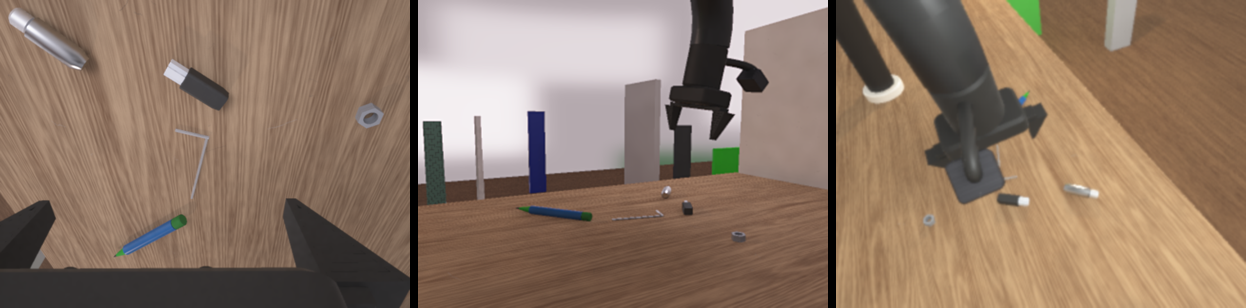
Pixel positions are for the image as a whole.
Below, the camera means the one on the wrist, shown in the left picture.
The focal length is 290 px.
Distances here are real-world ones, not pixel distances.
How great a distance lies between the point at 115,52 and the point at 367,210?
286mm

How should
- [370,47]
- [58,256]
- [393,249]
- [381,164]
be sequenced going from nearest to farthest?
[370,47], [381,164], [393,249], [58,256]

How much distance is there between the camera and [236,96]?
0.23 meters

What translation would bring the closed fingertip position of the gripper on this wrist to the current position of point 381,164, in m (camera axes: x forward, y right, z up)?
(0.134, 0.176, 0.014)

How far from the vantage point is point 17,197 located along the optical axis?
34.9 cm

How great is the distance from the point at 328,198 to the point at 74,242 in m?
0.34

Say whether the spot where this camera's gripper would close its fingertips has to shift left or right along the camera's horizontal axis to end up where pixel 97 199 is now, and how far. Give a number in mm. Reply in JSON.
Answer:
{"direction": "left", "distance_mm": 110}

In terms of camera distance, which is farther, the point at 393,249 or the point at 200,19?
the point at 393,249

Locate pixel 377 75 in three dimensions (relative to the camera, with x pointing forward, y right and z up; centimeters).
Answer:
(20.9, 12.6, 5.7)

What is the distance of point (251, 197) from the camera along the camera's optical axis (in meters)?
0.30

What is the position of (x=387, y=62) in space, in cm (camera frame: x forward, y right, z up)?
(20.3, 13.0, 6.5)

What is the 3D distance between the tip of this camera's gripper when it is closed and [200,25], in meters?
0.14

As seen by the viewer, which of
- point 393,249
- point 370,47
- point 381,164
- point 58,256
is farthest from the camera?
point 58,256

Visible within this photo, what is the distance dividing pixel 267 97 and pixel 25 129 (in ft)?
0.76

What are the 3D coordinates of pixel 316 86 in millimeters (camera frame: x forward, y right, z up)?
(219, 86, 52)

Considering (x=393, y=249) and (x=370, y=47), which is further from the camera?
(x=393, y=249)

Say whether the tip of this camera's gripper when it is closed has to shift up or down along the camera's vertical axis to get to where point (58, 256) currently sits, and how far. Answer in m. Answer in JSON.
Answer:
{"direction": "down", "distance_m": 0.130}

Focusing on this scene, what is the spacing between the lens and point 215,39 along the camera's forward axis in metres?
0.21

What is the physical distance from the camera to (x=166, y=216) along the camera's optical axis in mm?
340

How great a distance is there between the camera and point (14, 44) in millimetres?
225

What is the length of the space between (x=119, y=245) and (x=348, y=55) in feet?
1.14

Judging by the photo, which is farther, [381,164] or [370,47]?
[381,164]

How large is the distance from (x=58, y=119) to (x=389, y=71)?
0.914ft

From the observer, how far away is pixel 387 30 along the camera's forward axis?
0.19 m

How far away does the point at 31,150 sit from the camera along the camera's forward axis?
0.30m

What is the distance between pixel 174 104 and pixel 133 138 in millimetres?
57

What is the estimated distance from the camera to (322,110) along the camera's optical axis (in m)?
0.23
